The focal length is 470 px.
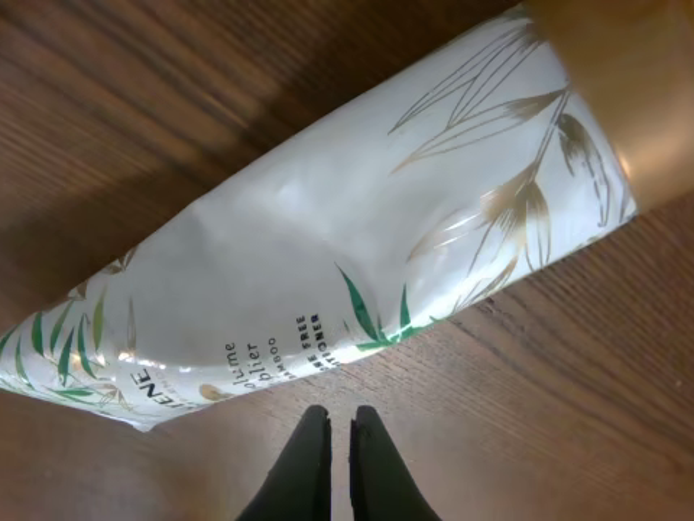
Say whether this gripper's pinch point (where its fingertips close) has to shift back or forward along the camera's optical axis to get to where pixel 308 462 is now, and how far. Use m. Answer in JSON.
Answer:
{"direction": "back", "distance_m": 0.025}

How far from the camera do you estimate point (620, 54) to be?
8.2cm

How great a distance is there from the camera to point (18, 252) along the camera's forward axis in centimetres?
14.5

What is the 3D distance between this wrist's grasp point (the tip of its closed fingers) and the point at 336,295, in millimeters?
29

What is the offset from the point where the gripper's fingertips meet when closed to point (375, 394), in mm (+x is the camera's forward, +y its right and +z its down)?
(89, 13, 18)

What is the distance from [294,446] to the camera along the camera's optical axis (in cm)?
7.5

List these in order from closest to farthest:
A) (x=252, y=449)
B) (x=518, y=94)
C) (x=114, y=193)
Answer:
1. (x=518, y=94)
2. (x=114, y=193)
3. (x=252, y=449)

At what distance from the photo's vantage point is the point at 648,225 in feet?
0.460

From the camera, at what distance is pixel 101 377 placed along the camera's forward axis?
123 mm

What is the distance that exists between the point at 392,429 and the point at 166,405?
103 millimetres

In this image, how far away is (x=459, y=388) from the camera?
0.599 feet

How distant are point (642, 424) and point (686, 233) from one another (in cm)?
9.5

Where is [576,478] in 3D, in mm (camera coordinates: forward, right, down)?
(219, 107, 101)

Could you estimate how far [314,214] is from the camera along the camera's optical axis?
105 mm

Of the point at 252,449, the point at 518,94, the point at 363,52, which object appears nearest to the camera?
the point at 518,94

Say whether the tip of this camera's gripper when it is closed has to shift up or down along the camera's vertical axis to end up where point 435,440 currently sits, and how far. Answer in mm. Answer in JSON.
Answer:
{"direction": "down", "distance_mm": 43}

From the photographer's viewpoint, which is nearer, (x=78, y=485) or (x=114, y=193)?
(x=114, y=193)

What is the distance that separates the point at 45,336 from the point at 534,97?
0.135 metres

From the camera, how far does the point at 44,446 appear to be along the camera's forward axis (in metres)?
0.205

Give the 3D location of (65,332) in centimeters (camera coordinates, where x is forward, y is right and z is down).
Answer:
(12.6, -7.7, 2.0)

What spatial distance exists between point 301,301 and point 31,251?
9.7 centimetres

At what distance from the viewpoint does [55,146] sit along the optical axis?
0.410ft

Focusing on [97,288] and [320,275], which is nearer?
[320,275]

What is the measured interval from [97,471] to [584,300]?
222mm

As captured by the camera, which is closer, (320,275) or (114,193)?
(320,275)

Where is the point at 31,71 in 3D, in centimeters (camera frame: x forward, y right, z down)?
(11.4, -7.9, -4.7)
